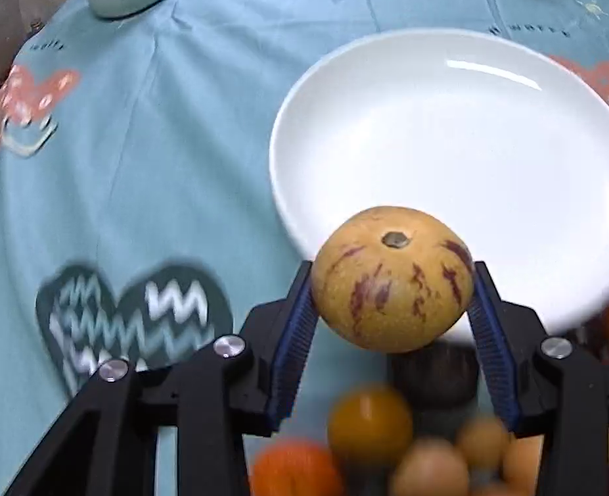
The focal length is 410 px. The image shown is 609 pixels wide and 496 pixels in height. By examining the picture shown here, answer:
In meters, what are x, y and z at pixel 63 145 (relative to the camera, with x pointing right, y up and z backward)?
(-0.225, 0.078, -0.314)

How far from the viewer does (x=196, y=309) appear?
23.5cm

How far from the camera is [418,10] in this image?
0.37 m

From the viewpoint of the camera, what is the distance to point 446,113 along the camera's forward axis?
280 mm

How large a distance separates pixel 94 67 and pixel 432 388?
1.420ft

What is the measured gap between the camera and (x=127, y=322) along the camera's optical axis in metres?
0.23

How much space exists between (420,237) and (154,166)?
9.67 inches

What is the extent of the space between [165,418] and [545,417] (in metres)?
0.08

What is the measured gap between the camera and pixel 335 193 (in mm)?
256

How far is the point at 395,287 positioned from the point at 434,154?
0.638 feet

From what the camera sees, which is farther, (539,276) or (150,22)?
(150,22)

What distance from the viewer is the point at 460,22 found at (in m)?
0.35

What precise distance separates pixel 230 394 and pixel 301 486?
111mm

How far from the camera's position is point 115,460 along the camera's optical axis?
2.28 inches

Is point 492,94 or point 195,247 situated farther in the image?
point 492,94

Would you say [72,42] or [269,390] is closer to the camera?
[269,390]

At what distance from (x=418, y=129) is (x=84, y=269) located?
261 mm

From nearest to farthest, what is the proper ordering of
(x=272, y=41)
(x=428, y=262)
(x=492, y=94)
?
(x=428, y=262) < (x=492, y=94) < (x=272, y=41)

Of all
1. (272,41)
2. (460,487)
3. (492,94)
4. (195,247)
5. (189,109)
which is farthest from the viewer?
(272,41)

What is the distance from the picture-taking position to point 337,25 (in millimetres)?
361

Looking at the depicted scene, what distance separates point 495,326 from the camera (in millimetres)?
85

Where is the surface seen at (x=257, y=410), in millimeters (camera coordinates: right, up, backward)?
(-10, -31, -74)

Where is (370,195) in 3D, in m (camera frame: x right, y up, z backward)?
(0.042, 0.033, -0.254)
